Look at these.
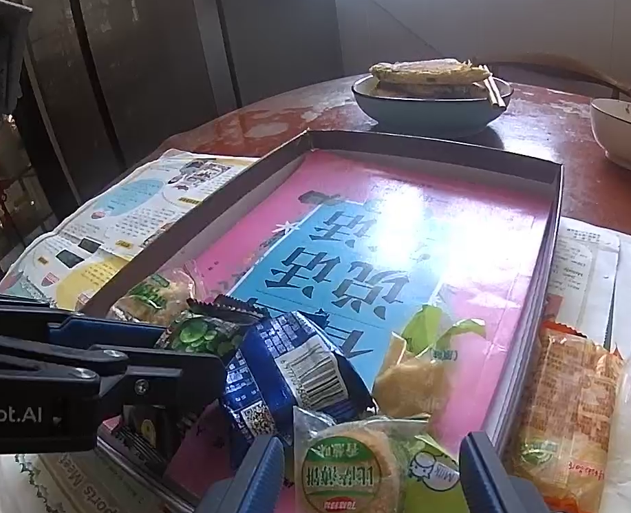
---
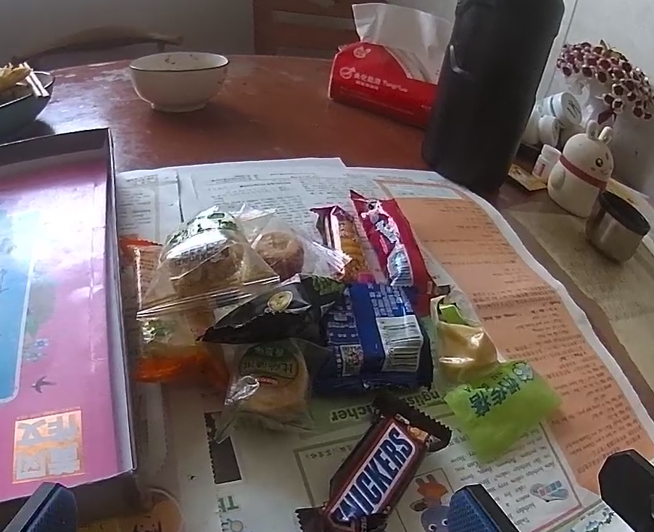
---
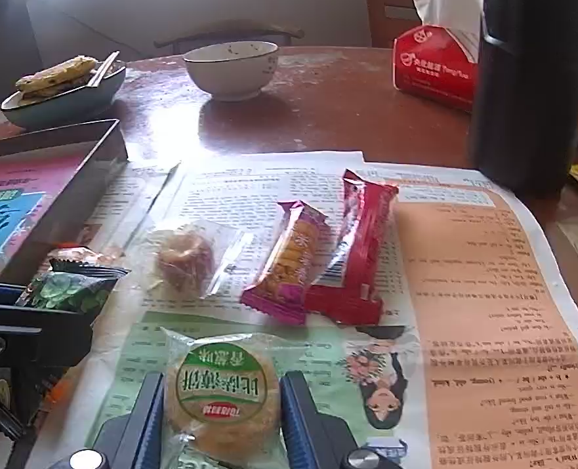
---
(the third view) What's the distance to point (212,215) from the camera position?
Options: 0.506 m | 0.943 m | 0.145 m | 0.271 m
0.271 m
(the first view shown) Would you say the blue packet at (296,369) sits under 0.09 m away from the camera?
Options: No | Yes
No
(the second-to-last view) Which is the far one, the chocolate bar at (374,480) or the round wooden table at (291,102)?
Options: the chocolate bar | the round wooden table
the round wooden table
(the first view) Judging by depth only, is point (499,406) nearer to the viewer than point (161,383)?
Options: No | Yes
No
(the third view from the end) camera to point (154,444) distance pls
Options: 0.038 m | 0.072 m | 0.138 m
0.138 m
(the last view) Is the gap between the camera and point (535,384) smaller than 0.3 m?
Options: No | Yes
Yes
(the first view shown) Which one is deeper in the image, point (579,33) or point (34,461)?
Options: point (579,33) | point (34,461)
point (579,33)
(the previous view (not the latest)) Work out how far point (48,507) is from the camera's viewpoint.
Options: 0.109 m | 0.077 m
0.077 m
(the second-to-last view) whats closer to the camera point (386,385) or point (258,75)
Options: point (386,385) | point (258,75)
point (386,385)
